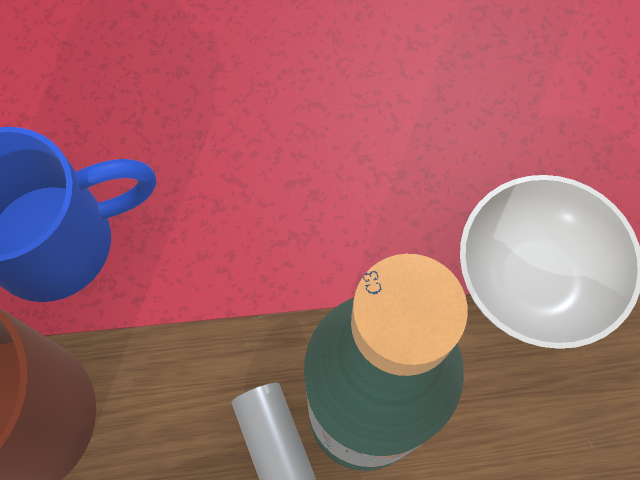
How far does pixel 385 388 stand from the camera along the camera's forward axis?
0.238 meters

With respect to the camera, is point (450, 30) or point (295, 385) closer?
point (295, 385)

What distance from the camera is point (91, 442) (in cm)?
41.8

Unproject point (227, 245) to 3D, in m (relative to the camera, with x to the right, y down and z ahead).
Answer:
(-0.054, 0.003, 0.453)

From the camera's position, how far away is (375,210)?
0.460 metres

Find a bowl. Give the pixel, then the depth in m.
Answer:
(551, 261), 0.445 m

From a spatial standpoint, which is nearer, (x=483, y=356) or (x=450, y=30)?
(x=483, y=356)

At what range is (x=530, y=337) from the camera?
412 millimetres

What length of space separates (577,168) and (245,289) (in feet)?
0.694

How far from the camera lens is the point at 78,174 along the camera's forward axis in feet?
1.299

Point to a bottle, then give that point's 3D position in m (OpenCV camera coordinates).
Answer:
[387, 363], at (0.018, 0.032, 0.205)

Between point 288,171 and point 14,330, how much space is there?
0.637 feet

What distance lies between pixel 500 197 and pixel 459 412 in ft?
0.397

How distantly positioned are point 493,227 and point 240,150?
0.516ft

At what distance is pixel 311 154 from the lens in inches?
18.60

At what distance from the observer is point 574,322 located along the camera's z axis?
42.8cm

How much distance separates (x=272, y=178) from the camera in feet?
1.533

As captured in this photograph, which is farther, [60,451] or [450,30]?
[450,30]

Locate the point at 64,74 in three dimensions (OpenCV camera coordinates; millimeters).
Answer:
(-161, -104, 491)
